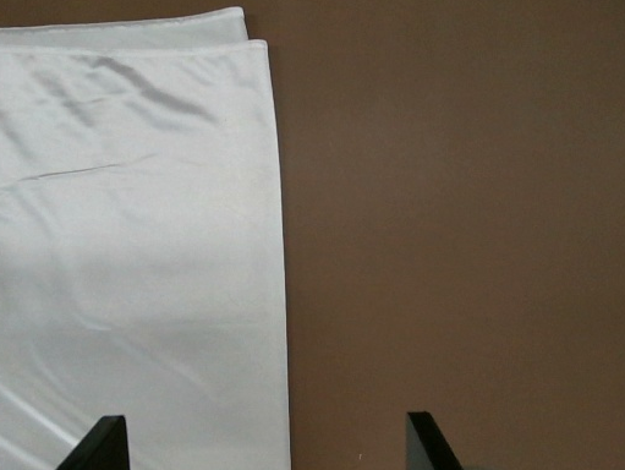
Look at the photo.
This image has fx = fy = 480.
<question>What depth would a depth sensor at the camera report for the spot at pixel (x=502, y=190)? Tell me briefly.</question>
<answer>About 60.2 centimetres.</answer>
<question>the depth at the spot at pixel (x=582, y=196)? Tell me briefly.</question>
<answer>The spot at pixel (x=582, y=196) sits about 61.0 centimetres away.</answer>
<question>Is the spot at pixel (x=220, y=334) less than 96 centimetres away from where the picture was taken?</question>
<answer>Yes</answer>
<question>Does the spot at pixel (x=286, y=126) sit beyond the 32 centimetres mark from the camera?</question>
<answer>Yes</answer>
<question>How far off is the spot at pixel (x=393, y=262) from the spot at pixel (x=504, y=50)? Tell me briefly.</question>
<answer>It's about 29.3 centimetres.</answer>
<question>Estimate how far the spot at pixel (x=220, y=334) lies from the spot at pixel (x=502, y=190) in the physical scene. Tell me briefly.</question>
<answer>It comes to 39.8 centimetres.</answer>
